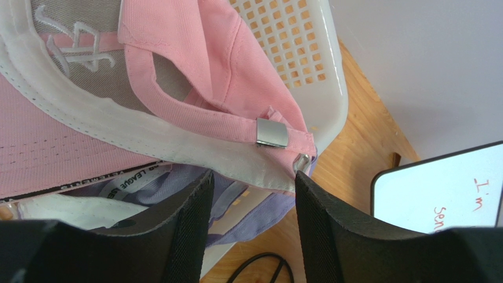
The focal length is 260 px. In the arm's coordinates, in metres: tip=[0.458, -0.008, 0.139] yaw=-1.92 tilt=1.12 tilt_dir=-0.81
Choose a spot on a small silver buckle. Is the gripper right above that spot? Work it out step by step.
Small silver buckle: pixel (271, 129)
Going straight down, the gripper lands at: (253, 176)
Gap right in the image: about 0.001 m
Gap up in the image: about 0.026 m
Image right, in the arm's axes = (cos(yaw), sin(yaw)) = (cos(-1.92), sin(-1.92)) = (-0.342, -0.940)
Image up, in the arm's axes = (-sin(yaw), cos(yaw)) = (0.940, -0.342)
Move = gap right * image right + gap up * image up = 0.001 * (-0.342, -0.940) + 0.026 * (0.940, -0.342) = (0.024, -0.010) m
Goal = tip + move = (0.458, -0.008) + (0.024, -0.010) = (0.482, -0.018) m
Distance to move = sqrt(0.024^2 + (-0.010)^2) = 0.026 m
Lined up (within 0.02 m)? 0.026 >= 0.02, so no
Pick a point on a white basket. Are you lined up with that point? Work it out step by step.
White basket: pixel (290, 24)
Going straight down, the gripper lands at: (253, 176)
Gap right in the image: about 0.093 m
Gap up in the image: about 0.148 m
Image right, in the arm's axes = (cos(yaw), sin(yaw)) = (cos(-1.92), sin(-1.92)) = (-0.342, -0.940)
Image up, in the arm's axes = (-sin(yaw), cos(yaw)) = (0.940, -0.342)
Move = gap right * image right + gap up * image up = 0.093 * (-0.342, -0.940) + 0.148 * (0.940, -0.342) = (0.107, -0.138) m
Goal = tip + move = (0.458, -0.008) + (0.107, -0.138) = (0.565, -0.146) m
Distance to move = sqrt(0.107^2 + (-0.138)^2) = 0.175 m
Lined up (within 0.02 m)? 0.175 >= 0.02, so no
